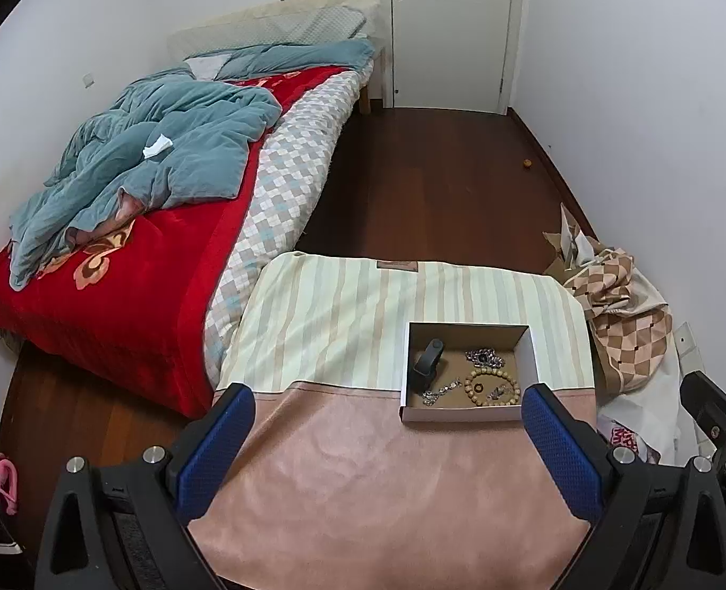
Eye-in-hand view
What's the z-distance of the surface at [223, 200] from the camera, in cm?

Approx. 66.8 centimetres

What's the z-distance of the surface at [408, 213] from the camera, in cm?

Approx. 134.8 centimetres

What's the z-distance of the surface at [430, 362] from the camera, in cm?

Approx. 41.2 centimetres

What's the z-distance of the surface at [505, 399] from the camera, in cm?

Approx. 41.6 centimetres

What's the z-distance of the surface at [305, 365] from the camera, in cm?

Approx. 46.6 centimetres

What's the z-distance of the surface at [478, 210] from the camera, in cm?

Approx. 133.8 centimetres

